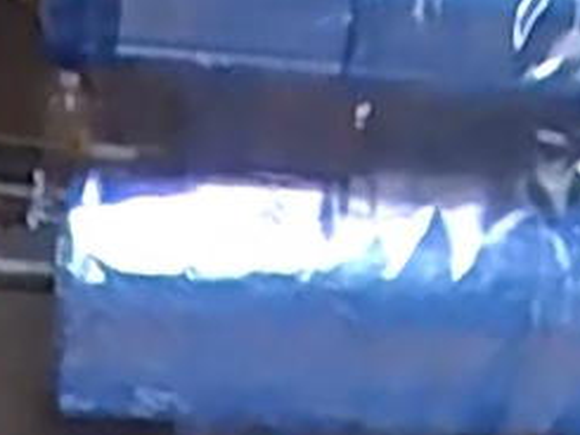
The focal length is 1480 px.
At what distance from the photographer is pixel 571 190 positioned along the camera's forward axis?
6.048 ft

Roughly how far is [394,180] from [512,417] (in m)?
0.34

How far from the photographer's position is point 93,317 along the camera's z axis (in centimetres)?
167.5

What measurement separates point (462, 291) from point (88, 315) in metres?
0.44

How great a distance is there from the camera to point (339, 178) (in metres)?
1.77

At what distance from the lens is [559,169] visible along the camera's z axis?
1838 mm

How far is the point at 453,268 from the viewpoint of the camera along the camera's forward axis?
1808 millimetres

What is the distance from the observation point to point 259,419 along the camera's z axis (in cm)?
181.7

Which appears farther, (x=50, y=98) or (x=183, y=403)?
(x=50, y=98)

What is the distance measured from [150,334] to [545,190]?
0.54 m

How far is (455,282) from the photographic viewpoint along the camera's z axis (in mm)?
1785

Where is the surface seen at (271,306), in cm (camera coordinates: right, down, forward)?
(-2.2, 10.4, 173.1)

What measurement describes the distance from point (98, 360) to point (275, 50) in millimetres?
478

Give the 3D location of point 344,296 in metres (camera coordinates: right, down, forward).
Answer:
(0.064, 0.094, 1.748)

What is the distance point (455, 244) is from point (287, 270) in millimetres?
220

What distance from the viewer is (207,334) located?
1718mm

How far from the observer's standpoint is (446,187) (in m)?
1.67

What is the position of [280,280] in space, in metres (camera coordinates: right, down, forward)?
(-0.011, 0.072, 1.703)

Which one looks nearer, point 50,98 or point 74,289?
point 74,289

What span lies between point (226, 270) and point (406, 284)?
0.703 ft
